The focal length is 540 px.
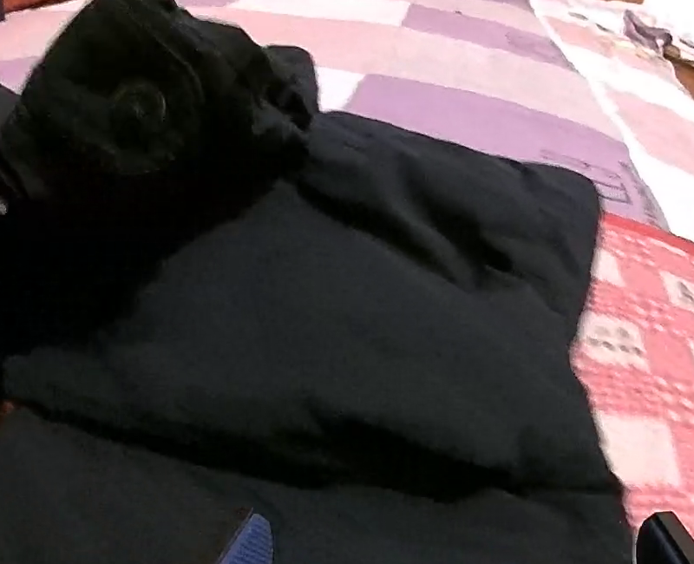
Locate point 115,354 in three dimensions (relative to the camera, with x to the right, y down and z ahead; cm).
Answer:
(-9.0, 2.4, 19.1)

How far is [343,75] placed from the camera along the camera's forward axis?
609 mm

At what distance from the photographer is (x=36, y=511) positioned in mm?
151

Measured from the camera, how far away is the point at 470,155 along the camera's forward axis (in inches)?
10.39

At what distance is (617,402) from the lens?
252mm

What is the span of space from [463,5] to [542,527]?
125.7 cm

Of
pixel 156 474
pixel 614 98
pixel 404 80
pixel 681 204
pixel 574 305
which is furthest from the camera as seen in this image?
pixel 614 98

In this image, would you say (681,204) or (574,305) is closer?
(574,305)

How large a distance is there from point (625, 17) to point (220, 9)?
1.27 metres

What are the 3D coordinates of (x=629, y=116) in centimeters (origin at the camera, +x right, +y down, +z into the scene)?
(40.3, -26.5, 69.5)

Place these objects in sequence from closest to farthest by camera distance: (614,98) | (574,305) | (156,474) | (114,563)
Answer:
(114,563) → (156,474) → (574,305) → (614,98)

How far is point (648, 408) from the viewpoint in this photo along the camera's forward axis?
0.25 meters

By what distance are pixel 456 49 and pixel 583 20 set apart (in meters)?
0.86

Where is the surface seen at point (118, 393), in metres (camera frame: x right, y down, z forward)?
(-0.086, 0.037, 0.182)

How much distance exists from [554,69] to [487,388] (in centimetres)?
80.0

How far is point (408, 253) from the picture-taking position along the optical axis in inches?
9.22

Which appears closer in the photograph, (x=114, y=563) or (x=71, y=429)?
(x=114, y=563)

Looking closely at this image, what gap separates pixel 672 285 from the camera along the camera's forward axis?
35.7 cm

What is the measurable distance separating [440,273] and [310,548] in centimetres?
12.5

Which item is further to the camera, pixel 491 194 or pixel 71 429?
pixel 491 194

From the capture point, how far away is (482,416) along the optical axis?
166mm

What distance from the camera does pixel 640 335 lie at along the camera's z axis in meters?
0.30

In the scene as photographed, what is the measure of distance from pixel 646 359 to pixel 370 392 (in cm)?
20.6
